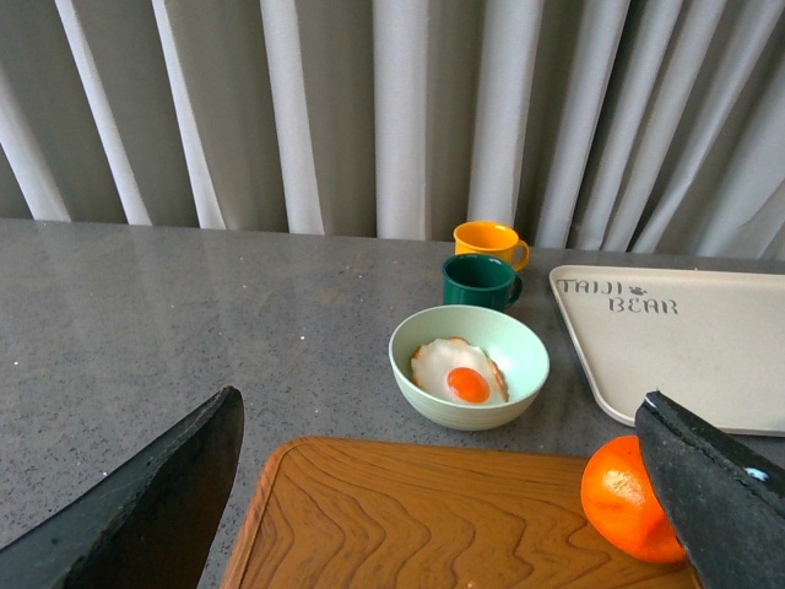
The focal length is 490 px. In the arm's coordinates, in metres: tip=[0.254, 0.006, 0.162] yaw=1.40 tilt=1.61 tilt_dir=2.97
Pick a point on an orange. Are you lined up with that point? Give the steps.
Orange: at (626, 501)
Going straight down, the gripper lands: below the picture
Error right in the picture ≈ 0.132 m
Error up in the picture ≈ 0.114 m
Picture right, in the arm's axes = (cos(yaw), sin(yaw)) = (cos(1.40), sin(1.40)) = (0.170, 0.985)
Picture up, in the arm's axes = (-sin(yaw), cos(yaw)) = (-0.985, 0.170)
Move = error right × picture right + error up × picture up = 0.132 × (0.170, 0.985) + 0.114 × (-0.985, 0.170) = (-0.090, 0.149) m
Target = tip + move = (0.254, 0.006) + (-0.090, 0.149) = (0.164, 0.155) m
Distance to move = √((-0.090)² + 0.149²) = 0.174 m
Lined up (within 0.02 m)? 0.174 ≥ 0.02, so no
